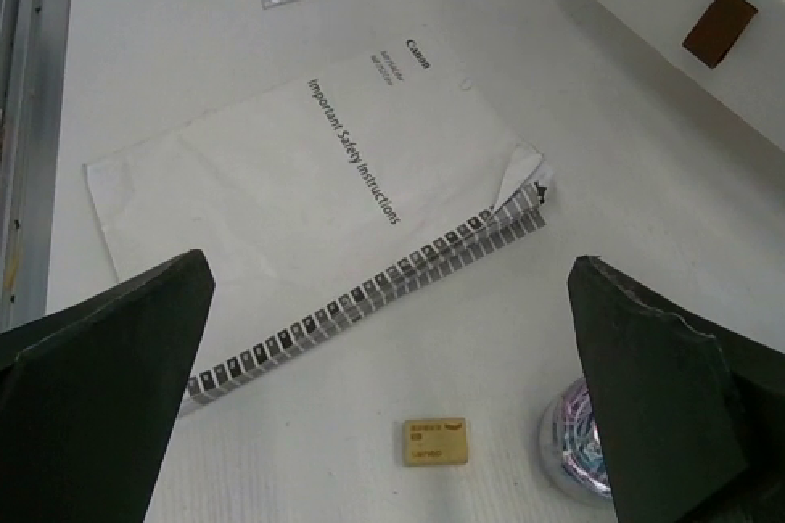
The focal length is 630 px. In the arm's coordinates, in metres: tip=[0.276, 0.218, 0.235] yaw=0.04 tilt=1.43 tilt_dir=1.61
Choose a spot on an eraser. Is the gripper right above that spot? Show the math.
Eraser: at (435, 441)
Where the gripper would land: (391, 440)
Gap right in the image ≈ 0.023 m
Gap up in the image ≈ -0.003 m
Image right, in the arm's axes = (cos(yaw), sin(yaw)) = (cos(0.04), sin(0.04)) = (0.999, 0.040)
Image up, in the arm's axes = (-sin(yaw), cos(yaw)) = (-0.040, 0.999)
Move = gap right · image right + gap up · image up = 0.023 · (0.999, 0.040) + (-0.003) · (-0.040, 0.999) = (0.023, -0.002) m
Target = tip + move = (0.276, 0.218) + (0.023, -0.002) = (0.299, 0.216) m
Distance to move = √(0.023² + (-0.002)²) = 0.023 m
Lined up (within 0.02 m)? 0.023 ≥ 0.02, so no
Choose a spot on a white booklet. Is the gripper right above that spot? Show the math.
White booklet: at (345, 187)
Where the gripper would land: (391, 440)
Gap right in the image ≈ -0.034 m
Gap up in the image ≈ 0.149 m
Image right, in the arm's axes = (cos(yaw), sin(yaw)) = (cos(0.04), sin(0.04)) = (0.999, 0.040)
Image up, in the arm's axes = (-sin(yaw), cos(yaw)) = (-0.040, 0.999)
Move = gap right · image right + gap up · image up = -0.034 · (0.999, 0.040) + 0.149 · (-0.040, 0.999) = (-0.040, 0.147) m
Target = tip + move = (0.276, 0.218) + (-0.040, 0.147) = (0.236, 0.365) m
Distance to move = √((-0.040)² + 0.147²) = 0.152 m
Lined up (within 0.02 m)? 0.152 ≥ 0.02, so no
